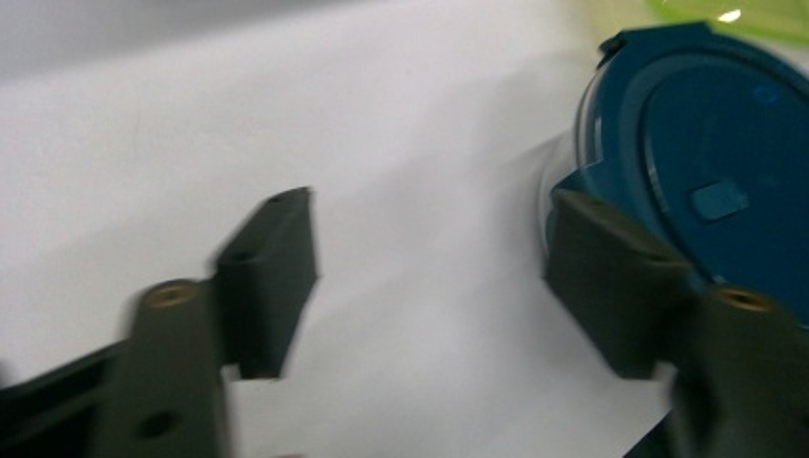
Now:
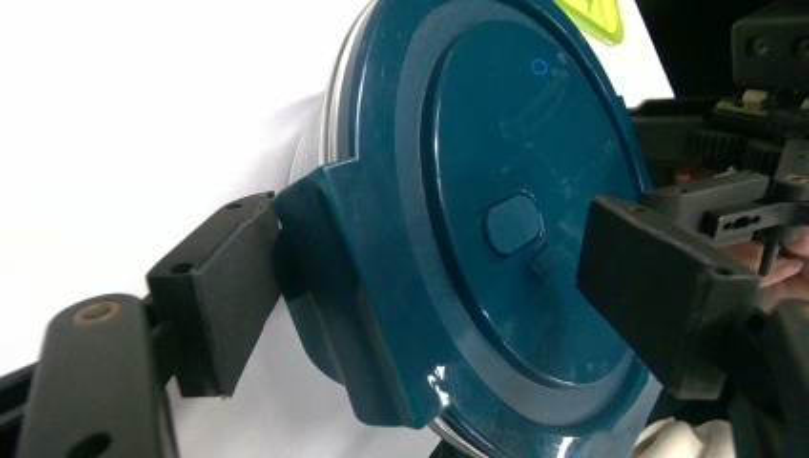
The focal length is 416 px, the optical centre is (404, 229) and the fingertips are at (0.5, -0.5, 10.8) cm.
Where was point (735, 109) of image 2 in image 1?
out of view
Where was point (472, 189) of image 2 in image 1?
[680, 177]
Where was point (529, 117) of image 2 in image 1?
[734, 129]
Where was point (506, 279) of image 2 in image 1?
[712, 236]
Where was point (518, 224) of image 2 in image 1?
[721, 201]
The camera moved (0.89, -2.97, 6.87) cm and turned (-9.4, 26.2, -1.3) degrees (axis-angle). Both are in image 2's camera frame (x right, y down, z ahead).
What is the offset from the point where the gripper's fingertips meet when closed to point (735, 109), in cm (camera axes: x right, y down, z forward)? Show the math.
Same point in image 1: out of view, so can't triangulate
Depth ≈ 18.4 cm
Right of the camera ≈ 14.8 cm
Down from the camera ≈ -5.4 cm
From the fingertips = (right, down, depth) - fingertips = (14.8, -5.4, 18.4) - (0.5, -0.5, 10.8) = (14.3, -4.9, 7.6) cm
If I closed now, would that point be between the fingertips? no
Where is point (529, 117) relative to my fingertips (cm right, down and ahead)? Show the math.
Same point in image 1: (734, 129)
Lens distortion: small, but the parallax is too slight for a reliable depth
Depth ≈ 10.9 cm
Right of the camera = (x - centre x) * depth / focal length = (529 - 404) * 10.9 / 416 = 3.3 cm
Down from the camera = (y - centre y) * depth / focal length = (117 - 229) * 10.9 / 416 = -2.9 cm
From the fingertips = (right, down, depth) - fingertips = (3.3, -2.9, 10.9) - (0.5, -0.5, 10.8) = (2.8, -2.4, 0.1) cm
If I closed now, would that point be between the fingertips? no
